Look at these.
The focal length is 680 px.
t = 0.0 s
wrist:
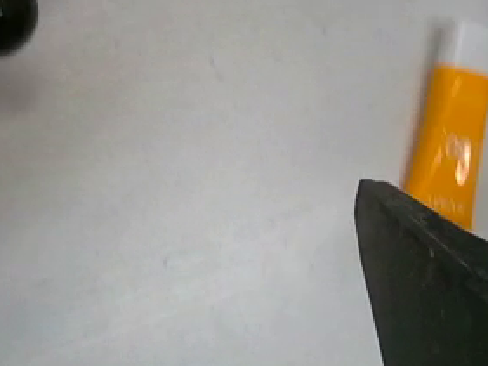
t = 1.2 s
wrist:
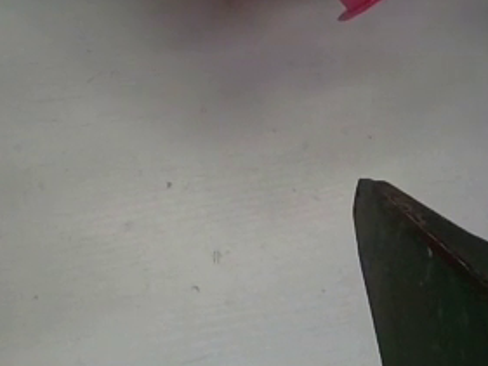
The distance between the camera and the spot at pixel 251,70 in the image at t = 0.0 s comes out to 14 inches.
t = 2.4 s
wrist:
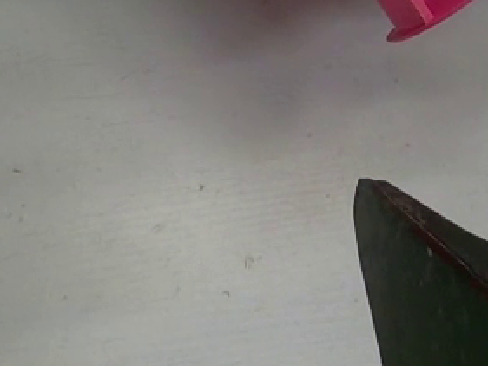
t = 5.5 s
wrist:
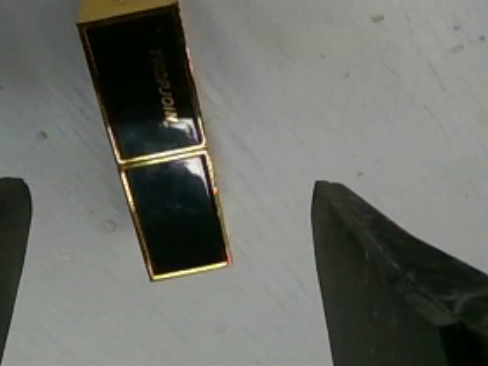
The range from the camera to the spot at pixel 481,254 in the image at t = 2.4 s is 4 inches.
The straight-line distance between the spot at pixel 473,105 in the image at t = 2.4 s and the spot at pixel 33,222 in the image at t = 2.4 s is 10 inches.
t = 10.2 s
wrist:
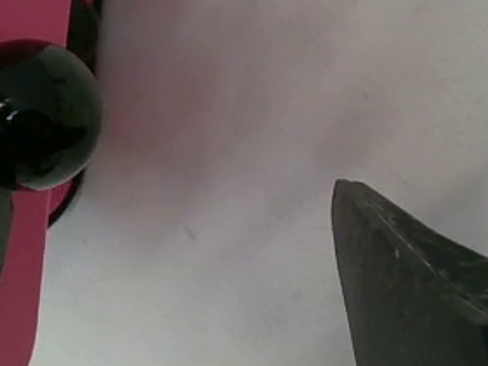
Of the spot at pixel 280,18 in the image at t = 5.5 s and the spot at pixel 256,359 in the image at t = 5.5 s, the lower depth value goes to the spot at pixel 280,18 in the image at t = 5.5 s.
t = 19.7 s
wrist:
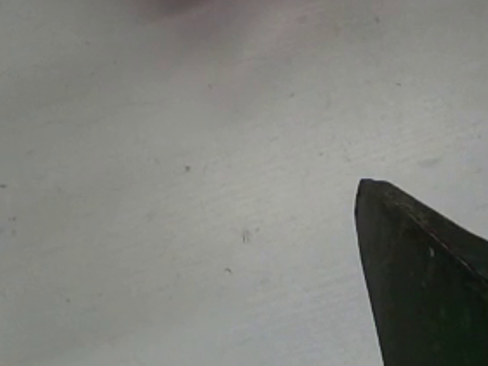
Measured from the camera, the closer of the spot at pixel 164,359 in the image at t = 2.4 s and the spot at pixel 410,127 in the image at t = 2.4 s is the spot at pixel 164,359 in the image at t = 2.4 s.
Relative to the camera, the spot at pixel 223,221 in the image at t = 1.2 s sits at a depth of 14 inches.
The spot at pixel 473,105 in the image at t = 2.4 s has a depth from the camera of 16 inches.
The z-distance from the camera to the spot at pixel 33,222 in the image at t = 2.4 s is 13 inches.
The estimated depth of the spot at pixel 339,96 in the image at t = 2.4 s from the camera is 15 inches.
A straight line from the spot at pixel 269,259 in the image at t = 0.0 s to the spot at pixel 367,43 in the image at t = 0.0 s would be 5 inches long.
